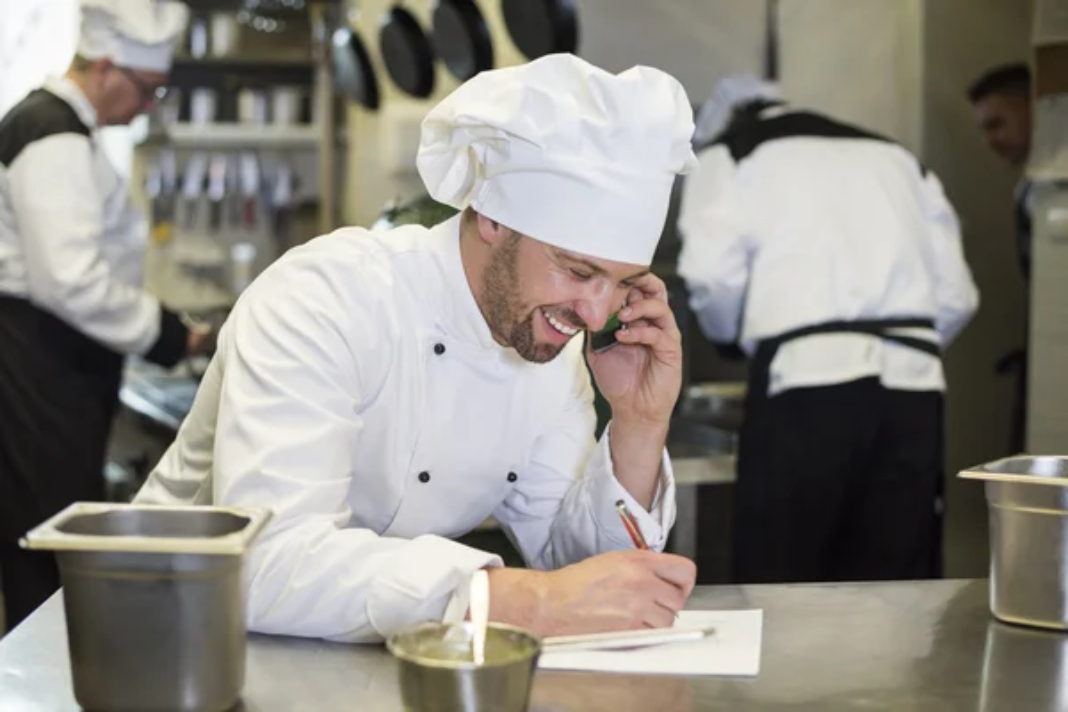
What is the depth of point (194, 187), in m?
6.078
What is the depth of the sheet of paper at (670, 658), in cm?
145.2
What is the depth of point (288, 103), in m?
6.195
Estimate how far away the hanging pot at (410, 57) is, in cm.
527.0
